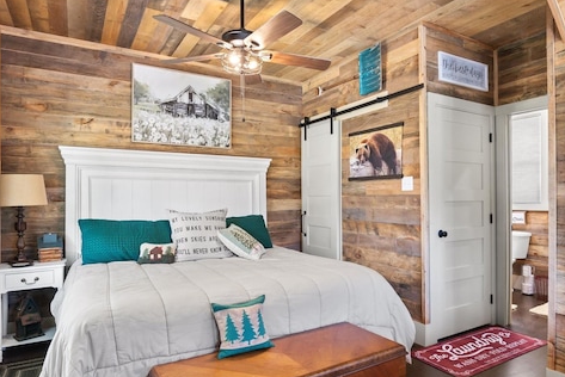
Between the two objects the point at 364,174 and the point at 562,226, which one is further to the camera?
the point at 364,174

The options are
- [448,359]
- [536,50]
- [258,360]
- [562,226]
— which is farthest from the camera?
[536,50]

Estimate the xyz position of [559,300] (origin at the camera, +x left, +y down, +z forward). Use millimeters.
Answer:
(-1662, 670, 2239)

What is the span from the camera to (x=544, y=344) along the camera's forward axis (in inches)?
120

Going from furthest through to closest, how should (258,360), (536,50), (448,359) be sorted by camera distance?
1. (536,50)
2. (448,359)
3. (258,360)

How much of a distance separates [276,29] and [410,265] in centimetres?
215

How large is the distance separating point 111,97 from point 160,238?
1.50 metres

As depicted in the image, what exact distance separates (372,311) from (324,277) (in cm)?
39

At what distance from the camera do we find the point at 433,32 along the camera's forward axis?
10.6 feet

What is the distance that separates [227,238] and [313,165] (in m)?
1.63

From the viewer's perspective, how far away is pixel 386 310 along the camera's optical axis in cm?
248

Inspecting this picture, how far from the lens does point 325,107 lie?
4389 millimetres

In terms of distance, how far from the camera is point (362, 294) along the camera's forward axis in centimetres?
241

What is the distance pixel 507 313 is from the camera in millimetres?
3533

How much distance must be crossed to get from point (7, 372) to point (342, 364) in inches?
95.8

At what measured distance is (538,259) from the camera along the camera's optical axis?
15.7 ft

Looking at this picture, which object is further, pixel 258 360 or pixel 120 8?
pixel 120 8

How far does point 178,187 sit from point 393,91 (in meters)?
2.26

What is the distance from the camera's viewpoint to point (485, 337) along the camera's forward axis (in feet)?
10.6

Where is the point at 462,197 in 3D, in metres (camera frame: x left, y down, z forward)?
(-1.59, 0.08, 3.38)

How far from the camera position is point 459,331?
10.9 feet

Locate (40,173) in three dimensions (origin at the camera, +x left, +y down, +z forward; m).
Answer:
(2.12, -0.12, 3.56)

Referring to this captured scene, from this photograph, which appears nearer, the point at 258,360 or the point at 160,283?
the point at 258,360
